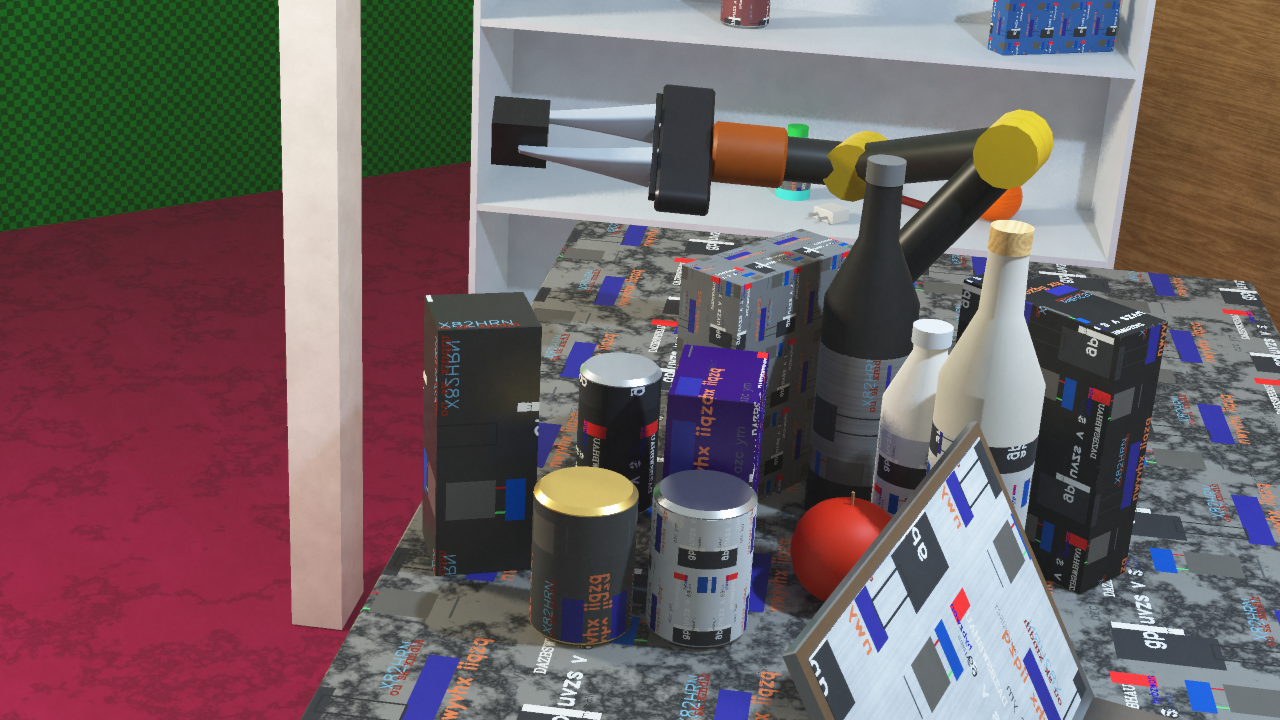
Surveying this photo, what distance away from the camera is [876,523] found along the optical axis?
53.00 inches

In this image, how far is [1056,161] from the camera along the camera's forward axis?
263.6cm

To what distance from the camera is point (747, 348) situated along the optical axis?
145.6 cm

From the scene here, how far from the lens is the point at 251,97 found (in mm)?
4979

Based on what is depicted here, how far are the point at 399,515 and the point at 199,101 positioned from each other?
77.55 inches

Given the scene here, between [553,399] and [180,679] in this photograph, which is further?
[180,679]

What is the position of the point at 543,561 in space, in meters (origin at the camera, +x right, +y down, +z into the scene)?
(-0.068, 0.141, 1.286)

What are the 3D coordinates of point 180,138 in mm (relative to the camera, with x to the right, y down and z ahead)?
(-1225, -590, 4892)

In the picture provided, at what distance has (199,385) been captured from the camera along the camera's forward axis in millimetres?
3840

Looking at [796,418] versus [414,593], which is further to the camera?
[796,418]

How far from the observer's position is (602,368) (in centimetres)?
146.3

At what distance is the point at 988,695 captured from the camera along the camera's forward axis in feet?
3.66

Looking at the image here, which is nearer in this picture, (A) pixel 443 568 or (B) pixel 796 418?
(A) pixel 443 568

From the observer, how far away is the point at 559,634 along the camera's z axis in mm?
1297

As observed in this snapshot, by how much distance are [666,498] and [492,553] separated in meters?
0.18

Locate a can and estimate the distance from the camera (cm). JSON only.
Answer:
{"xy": [620, 418], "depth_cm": 145.1}

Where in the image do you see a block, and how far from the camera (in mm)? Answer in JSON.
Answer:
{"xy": [519, 130], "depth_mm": 1664}

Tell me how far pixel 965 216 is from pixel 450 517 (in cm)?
50.0

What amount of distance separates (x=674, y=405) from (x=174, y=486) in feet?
7.44
